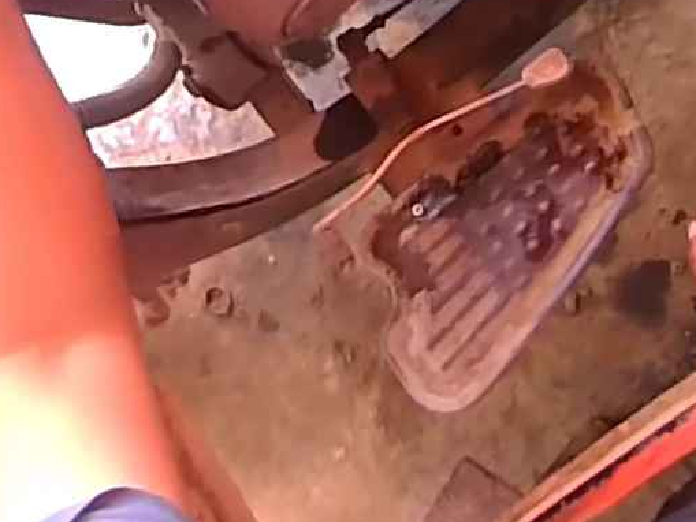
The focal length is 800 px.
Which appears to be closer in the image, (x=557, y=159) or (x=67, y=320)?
(x=67, y=320)

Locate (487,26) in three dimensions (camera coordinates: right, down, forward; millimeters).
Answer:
(126, -212, 707)

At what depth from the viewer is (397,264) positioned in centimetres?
72.6

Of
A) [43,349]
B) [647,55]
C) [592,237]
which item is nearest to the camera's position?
[43,349]

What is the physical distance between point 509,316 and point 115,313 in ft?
1.23

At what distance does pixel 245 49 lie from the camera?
69.5 cm

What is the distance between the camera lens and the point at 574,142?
2.226ft

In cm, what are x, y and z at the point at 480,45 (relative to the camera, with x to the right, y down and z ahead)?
(12.0, -19.5, 70.8)

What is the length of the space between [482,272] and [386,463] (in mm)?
460

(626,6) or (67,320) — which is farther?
(626,6)

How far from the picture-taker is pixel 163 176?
636 mm

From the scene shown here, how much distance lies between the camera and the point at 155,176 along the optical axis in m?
0.63

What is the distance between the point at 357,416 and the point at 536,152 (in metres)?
0.51

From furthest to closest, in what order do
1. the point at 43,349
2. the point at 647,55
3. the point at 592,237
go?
the point at 647,55, the point at 592,237, the point at 43,349

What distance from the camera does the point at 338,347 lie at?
1076 mm

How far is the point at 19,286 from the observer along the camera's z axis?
0.39 meters

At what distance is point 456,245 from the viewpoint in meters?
0.71

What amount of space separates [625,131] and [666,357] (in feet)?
1.29

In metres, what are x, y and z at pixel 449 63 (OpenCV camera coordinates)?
(0.092, -0.179, 0.717)

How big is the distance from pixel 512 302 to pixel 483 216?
3.20 inches

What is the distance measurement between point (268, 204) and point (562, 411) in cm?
50.4

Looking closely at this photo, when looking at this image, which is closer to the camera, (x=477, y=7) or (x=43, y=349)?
(x=43, y=349)

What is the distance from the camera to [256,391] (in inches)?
43.92
